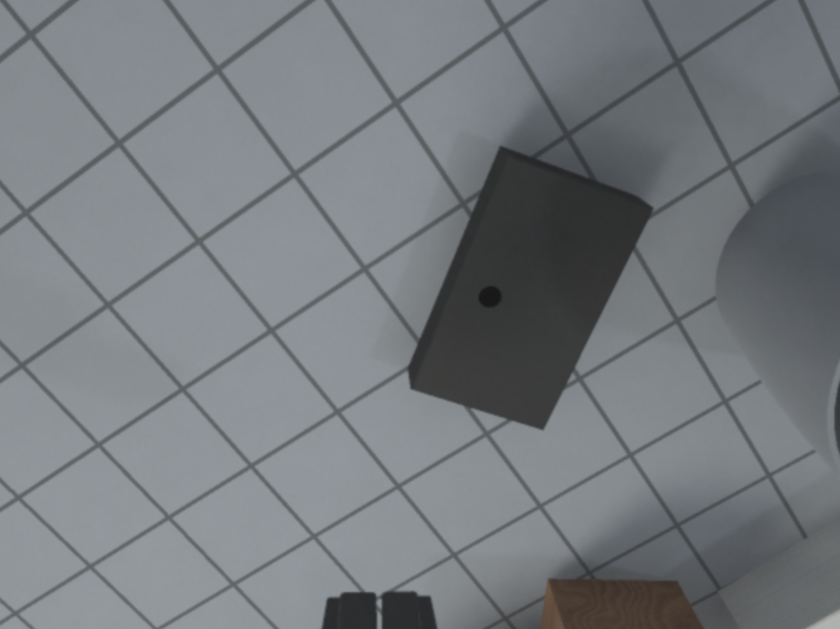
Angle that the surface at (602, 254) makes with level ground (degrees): 0
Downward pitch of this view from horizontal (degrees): 67
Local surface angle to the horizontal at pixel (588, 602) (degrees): 90
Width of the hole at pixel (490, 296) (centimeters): 0.6
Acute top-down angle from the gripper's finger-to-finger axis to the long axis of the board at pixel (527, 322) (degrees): 69
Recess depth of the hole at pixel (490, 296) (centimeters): 0.8
